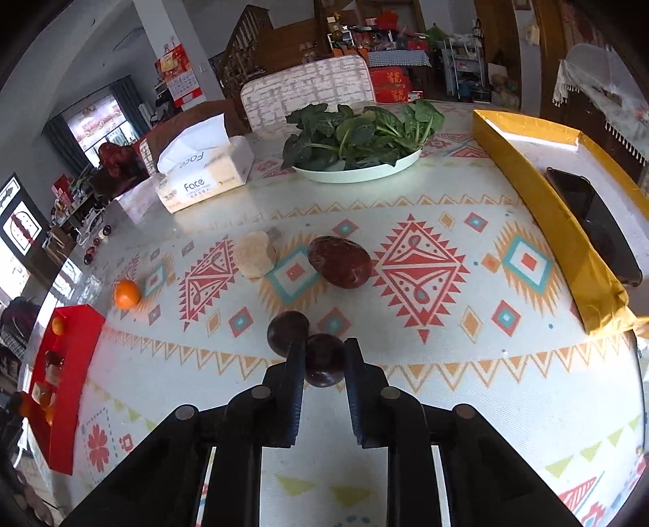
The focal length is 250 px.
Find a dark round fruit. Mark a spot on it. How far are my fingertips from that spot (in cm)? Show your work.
Where the fingertips would meet: at (322, 348), depth: about 12.9 cm
Dark round fruit: at (289, 326), depth: about 14.1 cm
Forward = object depth - fingertip depth = 14.1 - 12.9 = 1.2 cm
Right of the fingertips: about -1.9 cm
Down from the fingertips: about -1.0 cm
Total distance = sqrt(forward^2 + right^2 + down^2) = sqrt(1.2^2 + (-1.9)^2 + (-1.0)^2) = 2.5 cm
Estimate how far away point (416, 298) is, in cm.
15.2
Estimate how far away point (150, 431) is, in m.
0.135
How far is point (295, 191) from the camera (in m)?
0.267
